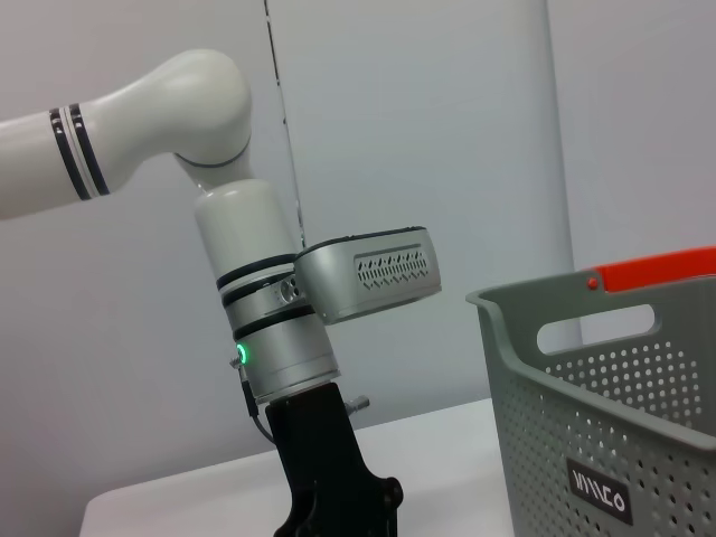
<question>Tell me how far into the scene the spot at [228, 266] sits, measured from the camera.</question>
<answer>47.8 cm.</answer>
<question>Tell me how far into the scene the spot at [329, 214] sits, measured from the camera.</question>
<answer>87.1 cm.</answer>
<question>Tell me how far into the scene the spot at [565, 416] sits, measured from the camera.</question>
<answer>39.7 cm.</answer>
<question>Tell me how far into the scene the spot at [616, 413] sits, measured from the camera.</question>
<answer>34.0 cm.</answer>
